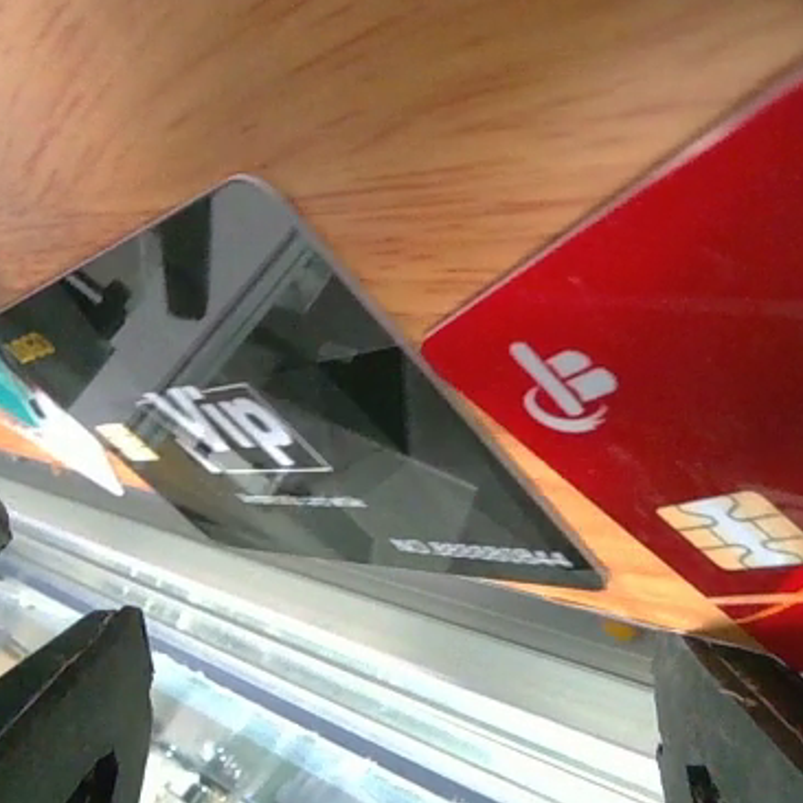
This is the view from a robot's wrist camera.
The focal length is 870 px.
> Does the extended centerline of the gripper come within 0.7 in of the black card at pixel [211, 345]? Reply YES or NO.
NO
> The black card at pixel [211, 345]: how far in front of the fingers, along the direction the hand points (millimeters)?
Around 11 mm
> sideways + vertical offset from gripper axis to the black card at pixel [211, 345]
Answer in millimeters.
Left by 20 mm, up by 33 mm
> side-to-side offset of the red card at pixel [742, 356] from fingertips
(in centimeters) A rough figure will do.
Right by 2 cm
